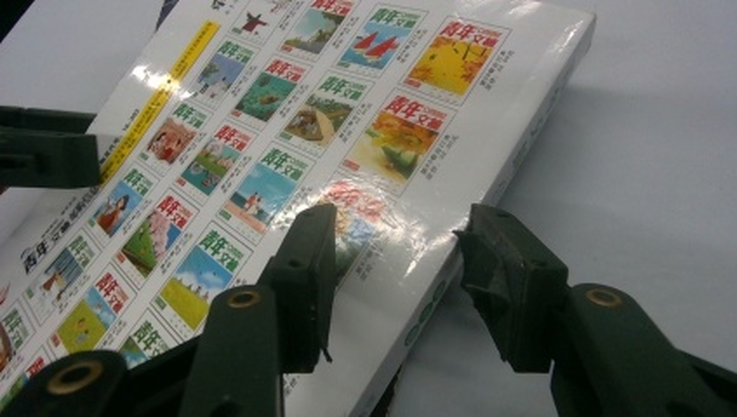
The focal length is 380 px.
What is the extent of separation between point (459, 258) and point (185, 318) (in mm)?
85

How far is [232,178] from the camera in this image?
0.148m

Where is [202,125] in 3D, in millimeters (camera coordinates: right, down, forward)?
(-74, -37, 169)

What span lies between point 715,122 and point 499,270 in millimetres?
108

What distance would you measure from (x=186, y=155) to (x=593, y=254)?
0.164m

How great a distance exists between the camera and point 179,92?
0.600ft

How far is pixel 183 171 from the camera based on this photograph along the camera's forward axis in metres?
0.164

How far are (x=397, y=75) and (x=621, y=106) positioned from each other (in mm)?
84

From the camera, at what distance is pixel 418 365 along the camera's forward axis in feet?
0.430

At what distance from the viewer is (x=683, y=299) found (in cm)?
10.8

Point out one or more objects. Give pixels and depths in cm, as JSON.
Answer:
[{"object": "cover", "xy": [287, 131], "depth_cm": 14.6}]

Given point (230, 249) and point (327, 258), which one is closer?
point (327, 258)

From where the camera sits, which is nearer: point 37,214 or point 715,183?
point 715,183

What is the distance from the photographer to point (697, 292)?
0.107 m

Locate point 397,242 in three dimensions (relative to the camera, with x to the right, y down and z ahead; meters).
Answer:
(0.007, 0.008, 0.096)

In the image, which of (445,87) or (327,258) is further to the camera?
(445,87)

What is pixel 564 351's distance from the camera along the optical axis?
67 millimetres

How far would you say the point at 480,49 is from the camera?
114 millimetres
